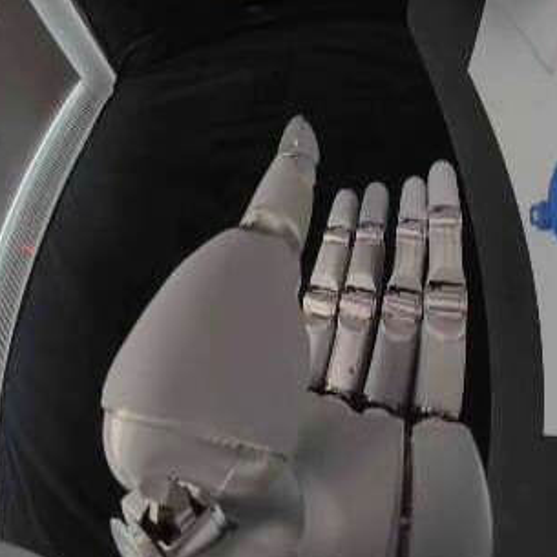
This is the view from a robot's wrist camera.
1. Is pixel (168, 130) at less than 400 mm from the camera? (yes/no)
No
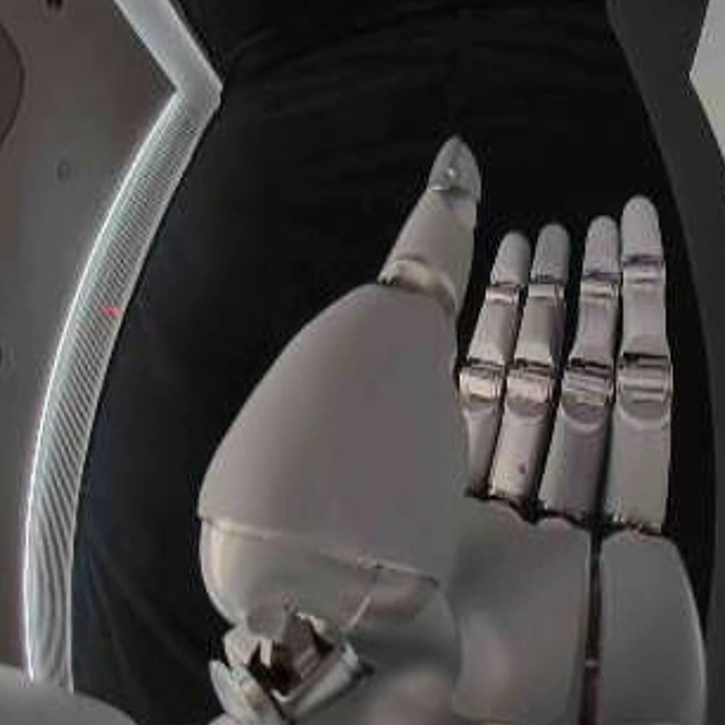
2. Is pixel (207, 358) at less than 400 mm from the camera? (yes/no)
No
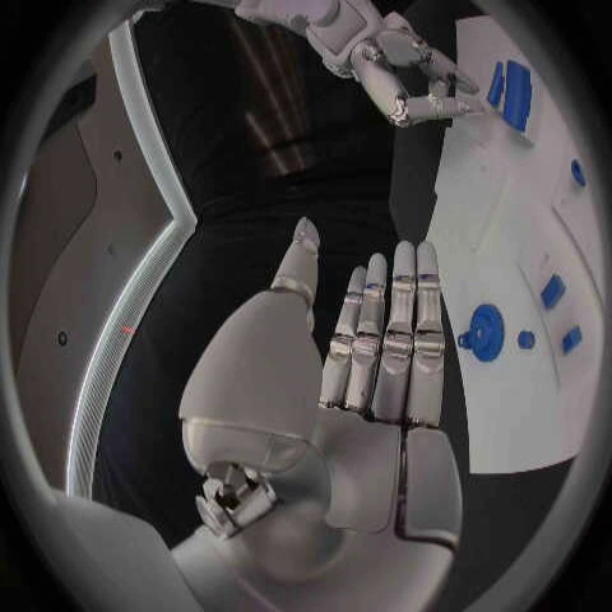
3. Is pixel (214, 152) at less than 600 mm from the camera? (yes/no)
No
